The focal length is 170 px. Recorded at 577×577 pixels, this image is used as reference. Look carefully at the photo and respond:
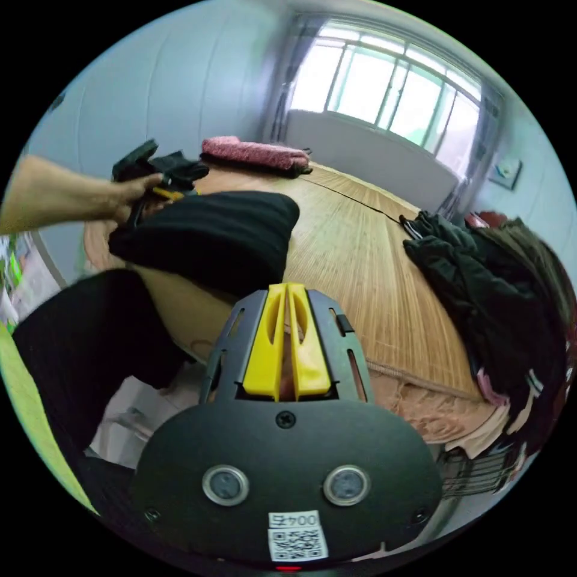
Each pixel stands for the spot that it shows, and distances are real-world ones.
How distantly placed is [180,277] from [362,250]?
14.95 inches

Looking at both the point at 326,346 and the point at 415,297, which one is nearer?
the point at 326,346

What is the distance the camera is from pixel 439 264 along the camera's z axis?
0.35 m

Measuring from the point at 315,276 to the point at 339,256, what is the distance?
93 millimetres

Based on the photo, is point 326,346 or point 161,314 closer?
point 326,346

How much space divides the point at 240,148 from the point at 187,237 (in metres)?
0.76

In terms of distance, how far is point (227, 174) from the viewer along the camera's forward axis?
0.58 meters

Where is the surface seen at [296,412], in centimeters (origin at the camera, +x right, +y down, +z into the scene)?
(0.2, 3.8, 4.7)

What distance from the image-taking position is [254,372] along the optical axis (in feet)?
0.21

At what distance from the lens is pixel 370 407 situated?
46mm

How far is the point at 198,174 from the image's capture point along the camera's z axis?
0.50 m

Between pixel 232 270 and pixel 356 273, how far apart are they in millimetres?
226

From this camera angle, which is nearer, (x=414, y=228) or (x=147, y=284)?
(x=147, y=284)

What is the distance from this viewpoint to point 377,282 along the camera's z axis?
302 mm

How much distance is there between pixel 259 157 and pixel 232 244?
0.70 m

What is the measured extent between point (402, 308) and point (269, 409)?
311 millimetres

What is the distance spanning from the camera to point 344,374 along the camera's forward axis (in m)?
0.06

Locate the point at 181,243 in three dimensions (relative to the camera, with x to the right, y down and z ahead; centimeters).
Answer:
(-14.9, -6.8, 19.8)

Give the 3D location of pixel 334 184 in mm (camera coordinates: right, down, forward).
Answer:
(238, -579, 770)

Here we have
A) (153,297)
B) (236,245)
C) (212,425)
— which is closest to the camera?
(212,425)

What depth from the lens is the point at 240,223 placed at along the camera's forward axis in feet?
0.70

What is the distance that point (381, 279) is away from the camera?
1.031 feet

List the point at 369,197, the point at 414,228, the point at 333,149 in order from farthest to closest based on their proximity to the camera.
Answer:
the point at 333,149 → the point at 369,197 → the point at 414,228
